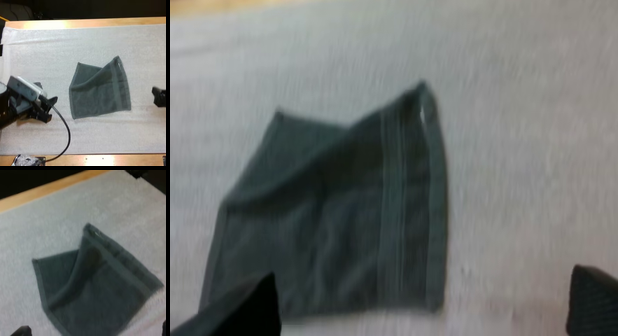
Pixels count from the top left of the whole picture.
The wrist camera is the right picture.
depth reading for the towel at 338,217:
440 millimetres
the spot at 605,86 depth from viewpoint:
419 millimetres
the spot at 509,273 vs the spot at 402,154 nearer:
The spot at 509,273
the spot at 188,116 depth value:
559 millimetres
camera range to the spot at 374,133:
466 millimetres
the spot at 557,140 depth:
411 millimetres
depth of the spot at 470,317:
370 millimetres
